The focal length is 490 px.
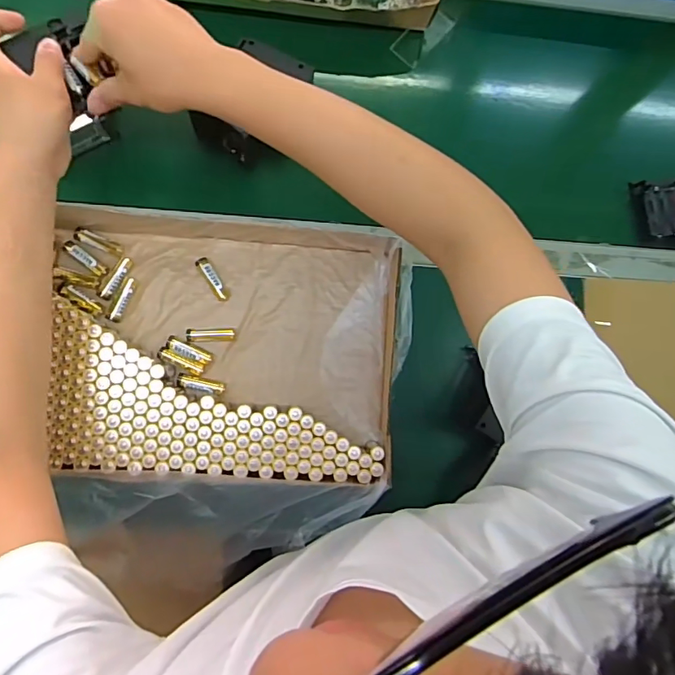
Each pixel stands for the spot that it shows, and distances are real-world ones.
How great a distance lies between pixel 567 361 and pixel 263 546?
1.189 ft

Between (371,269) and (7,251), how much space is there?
0.341m

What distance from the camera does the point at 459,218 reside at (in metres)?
0.392

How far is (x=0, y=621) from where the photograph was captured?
0.277m

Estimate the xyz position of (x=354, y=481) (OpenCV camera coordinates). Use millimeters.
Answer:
(17, 142, 479)

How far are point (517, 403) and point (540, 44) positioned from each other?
3.163 feet

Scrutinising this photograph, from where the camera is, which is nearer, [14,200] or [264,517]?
[14,200]

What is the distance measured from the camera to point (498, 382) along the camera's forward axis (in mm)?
331

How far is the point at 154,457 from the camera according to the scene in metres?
0.462

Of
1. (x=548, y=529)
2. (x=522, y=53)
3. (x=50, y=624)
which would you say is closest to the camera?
(x=548, y=529)

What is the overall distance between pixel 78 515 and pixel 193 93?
0.392 meters

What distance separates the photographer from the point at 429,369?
54.1cm

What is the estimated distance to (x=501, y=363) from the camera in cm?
32.7

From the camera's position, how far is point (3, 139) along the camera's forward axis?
0.395 m

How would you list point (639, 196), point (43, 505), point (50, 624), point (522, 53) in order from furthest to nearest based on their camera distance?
point (522, 53) > point (639, 196) > point (43, 505) > point (50, 624)

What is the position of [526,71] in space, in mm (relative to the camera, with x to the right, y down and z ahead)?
(400, -564, 1029)

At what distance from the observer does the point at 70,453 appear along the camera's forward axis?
0.456 meters

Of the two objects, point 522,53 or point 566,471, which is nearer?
point 566,471

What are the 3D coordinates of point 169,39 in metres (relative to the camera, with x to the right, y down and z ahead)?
(-0.134, -0.238, 0.389)

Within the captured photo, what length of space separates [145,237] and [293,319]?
0.178 meters

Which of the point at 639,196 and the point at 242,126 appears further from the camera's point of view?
the point at 639,196

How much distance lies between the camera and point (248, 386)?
1.708 feet

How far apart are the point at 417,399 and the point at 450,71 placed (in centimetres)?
101.5
